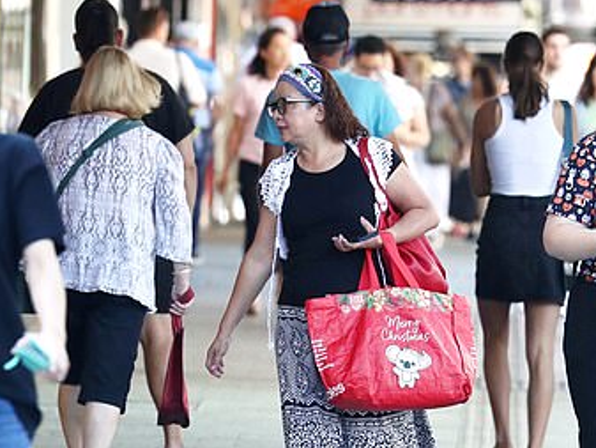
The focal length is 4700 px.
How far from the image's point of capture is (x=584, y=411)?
14405mm

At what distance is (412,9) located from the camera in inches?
2848

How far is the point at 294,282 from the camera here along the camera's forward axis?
1542 cm

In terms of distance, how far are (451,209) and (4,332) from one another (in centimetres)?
4687

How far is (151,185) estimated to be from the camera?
17.7 metres

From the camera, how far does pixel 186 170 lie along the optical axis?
66.0 feet

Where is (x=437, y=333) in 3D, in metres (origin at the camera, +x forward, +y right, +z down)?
(15.08, 0.45, 0.35)

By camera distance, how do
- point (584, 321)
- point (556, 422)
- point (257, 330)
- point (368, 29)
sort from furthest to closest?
point (368, 29) → point (257, 330) → point (556, 422) → point (584, 321)

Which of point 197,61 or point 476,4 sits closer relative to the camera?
point 197,61

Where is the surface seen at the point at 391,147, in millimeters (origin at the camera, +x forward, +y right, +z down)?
(15635, 312, -253)

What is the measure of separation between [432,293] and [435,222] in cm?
32

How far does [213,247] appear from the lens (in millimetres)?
48255

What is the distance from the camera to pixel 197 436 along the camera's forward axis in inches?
887

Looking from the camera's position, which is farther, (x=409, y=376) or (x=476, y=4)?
(x=476, y=4)

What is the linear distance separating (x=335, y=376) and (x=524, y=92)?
5.89m

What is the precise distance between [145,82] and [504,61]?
324 cm

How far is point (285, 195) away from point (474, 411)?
33.9 ft

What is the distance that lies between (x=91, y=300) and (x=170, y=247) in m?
0.40

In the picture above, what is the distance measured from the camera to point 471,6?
7303cm

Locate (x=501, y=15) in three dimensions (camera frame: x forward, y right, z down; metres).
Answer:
(72.96, 3.16, -3.24)

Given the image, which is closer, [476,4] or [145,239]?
[145,239]

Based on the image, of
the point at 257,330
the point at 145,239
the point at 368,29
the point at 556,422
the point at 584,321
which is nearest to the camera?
the point at 584,321

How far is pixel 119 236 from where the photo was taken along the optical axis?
17.5 metres
